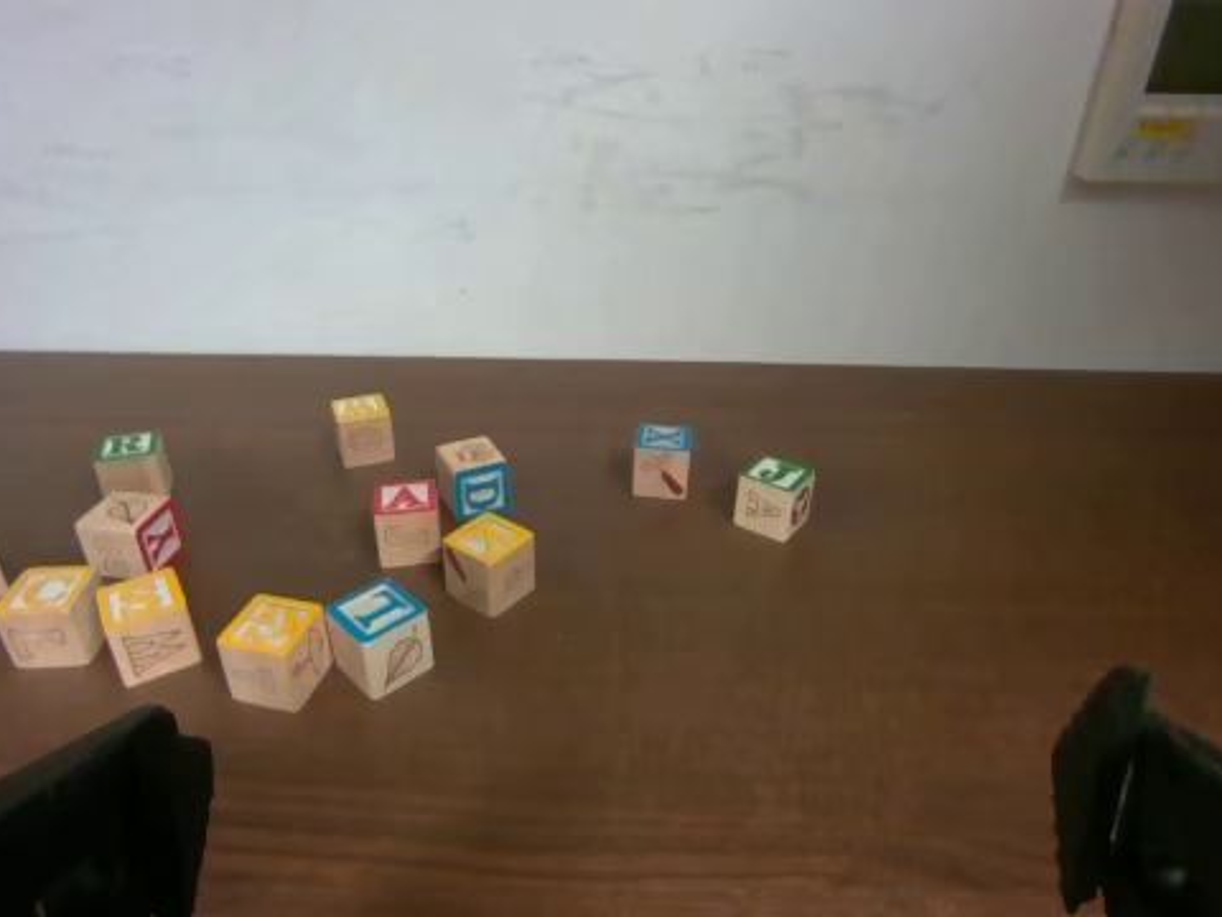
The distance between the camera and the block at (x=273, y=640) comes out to 12 inches.
